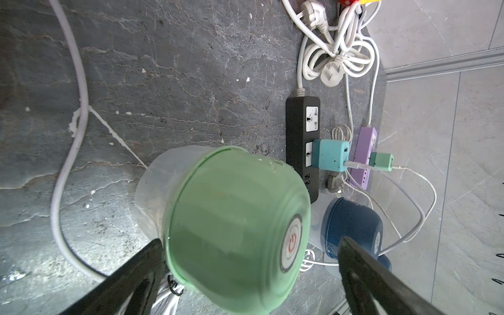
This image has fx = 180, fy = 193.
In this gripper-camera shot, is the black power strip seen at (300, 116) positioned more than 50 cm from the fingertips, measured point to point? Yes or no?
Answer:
no
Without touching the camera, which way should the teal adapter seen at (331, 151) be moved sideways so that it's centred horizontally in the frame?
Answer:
left
